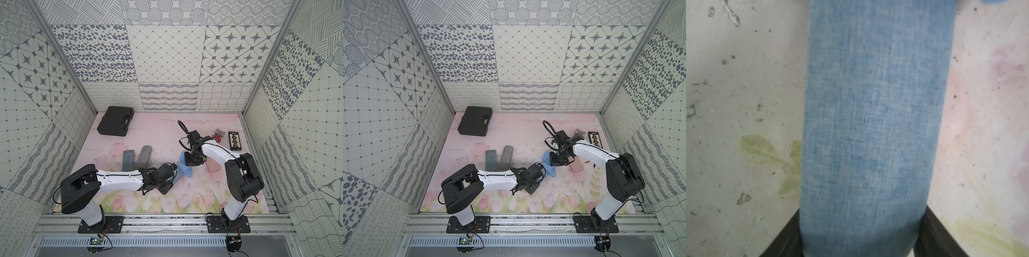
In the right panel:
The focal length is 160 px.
Would you say the eyeglass case at (870, 119) sits under 3 cm away from the camera?
a. Yes b. No
-> b
what depth is pixel (1026, 115) at
a. 4.9 cm b. 9.8 cm
-> b
For this image, determine the depth of pixel (892, 143).
a. 14.0 cm b. 6.6 cm
-> b
Say the depth of pixel (901, 58).
a. 41.6 cm b. 6.1 cm c. 21.9 cm d. 11.5 cm
-> b
Can you tell if pixel (699, 58) is more than 7 cm away from the camera?
a. No b. Yes
-> b
How far away does pixel (726, 130) sit from the point where this was shot?
a. 10.3 cm b. 5.1 cm
-> a
What's the distance from my viewpoint to pixel (755, 146)?
a. 10.3 cm b. 19.9 cm
-> a
